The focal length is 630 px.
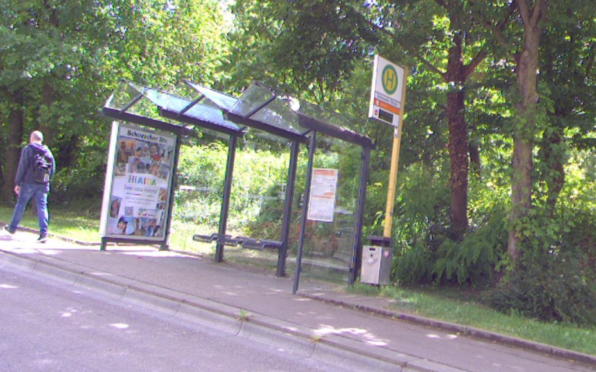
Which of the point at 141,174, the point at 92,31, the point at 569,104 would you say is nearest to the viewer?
the point at 569,104

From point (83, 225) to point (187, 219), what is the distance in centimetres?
277

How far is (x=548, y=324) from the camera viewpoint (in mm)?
8459

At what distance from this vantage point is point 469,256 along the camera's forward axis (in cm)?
1141

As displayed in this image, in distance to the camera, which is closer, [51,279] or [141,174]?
[51,279]

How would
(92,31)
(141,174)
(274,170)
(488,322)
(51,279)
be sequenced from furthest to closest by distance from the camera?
(274,170) → (92,31) → (141,174) → (51,279) → (488,322)

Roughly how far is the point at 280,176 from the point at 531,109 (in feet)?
32.5

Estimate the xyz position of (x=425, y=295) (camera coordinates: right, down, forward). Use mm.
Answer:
(1998, 1655, 9709)

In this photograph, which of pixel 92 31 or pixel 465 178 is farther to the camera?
pixel 92 31

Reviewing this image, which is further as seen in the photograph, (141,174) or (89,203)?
(89,203)

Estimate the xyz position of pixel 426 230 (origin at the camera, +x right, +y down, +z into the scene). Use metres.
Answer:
(2.58, 0.86, 12.43)

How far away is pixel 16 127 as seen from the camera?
69.7 ft

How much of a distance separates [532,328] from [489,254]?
3.60 meters

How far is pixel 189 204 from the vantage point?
19372 mm

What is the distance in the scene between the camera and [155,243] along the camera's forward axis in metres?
12.8

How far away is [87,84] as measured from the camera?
62.6 ft

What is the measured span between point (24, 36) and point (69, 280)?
9939mm

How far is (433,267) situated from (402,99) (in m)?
3.54

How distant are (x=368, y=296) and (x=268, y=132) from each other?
3098 millimetres

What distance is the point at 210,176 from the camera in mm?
20417

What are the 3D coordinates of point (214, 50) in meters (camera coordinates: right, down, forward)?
(-2.79, -4.60, 23.48)

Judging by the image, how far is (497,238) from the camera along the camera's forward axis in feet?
39.7

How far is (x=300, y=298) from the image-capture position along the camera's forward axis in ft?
28.4
